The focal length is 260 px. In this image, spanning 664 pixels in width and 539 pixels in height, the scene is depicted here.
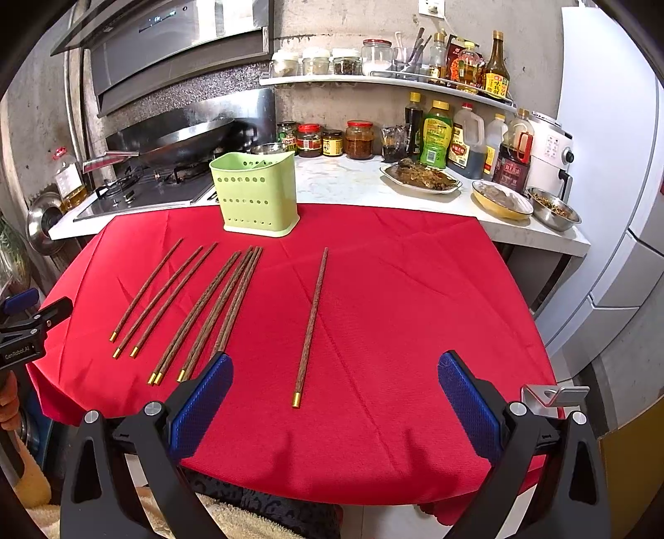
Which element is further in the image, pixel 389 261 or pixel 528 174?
pixel 528 174

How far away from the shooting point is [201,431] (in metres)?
0.073

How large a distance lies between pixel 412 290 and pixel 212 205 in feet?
1.632

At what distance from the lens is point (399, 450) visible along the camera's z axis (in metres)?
0.199

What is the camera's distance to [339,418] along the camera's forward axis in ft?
0.740

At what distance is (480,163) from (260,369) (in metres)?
0.871

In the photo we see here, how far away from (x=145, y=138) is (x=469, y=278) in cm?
130.4

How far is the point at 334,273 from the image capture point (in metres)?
0.372

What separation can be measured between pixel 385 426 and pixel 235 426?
14.9 cm

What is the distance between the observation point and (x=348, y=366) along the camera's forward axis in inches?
10.52

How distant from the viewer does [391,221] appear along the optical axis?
1.571 feet

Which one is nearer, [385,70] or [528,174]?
[385,70]

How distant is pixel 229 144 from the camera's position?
2.703ft

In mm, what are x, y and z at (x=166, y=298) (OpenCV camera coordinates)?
(-259, 23, 331)

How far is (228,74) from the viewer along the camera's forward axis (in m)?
0.626

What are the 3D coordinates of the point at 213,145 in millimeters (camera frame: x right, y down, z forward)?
(-366, -416, 626)

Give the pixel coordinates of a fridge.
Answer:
(613,165)

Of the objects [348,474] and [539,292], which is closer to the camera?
[348,474]

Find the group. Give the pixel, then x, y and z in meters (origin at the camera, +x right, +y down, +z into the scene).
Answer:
(198, 311), at (-0.185, 0.039, 0.309)
